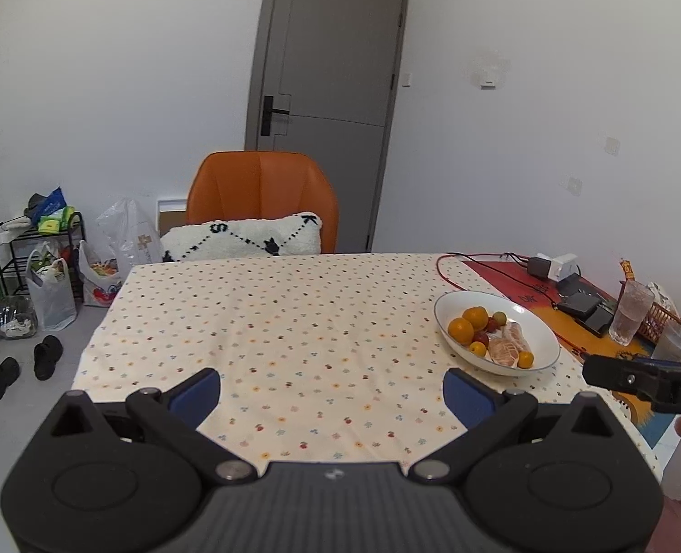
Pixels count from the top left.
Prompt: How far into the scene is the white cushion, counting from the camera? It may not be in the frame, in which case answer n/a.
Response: 89.9 cm

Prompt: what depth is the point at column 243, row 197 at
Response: 100.2 cm

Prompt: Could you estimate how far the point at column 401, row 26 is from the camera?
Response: 168.0 cm

